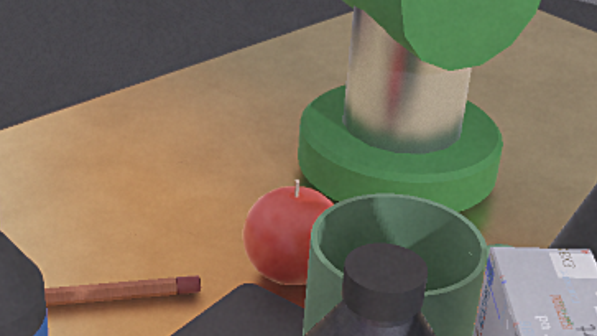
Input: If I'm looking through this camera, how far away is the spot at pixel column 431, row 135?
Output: ~709 mm.
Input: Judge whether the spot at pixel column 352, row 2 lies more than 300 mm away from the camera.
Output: Yes.
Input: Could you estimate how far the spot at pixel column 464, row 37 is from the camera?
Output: ~655 mm.
